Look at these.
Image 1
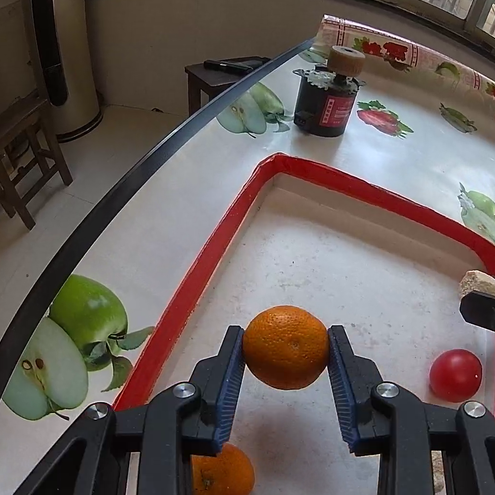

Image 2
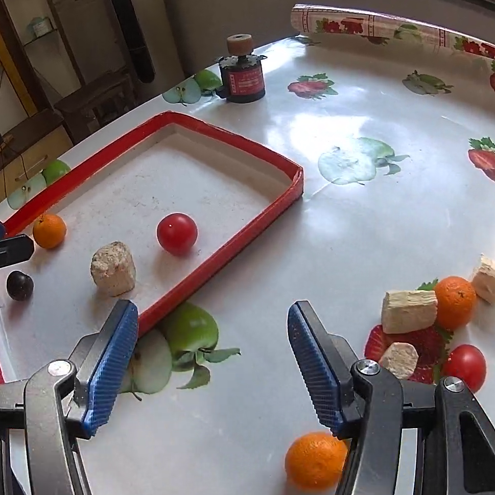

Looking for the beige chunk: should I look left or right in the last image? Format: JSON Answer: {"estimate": "left"}
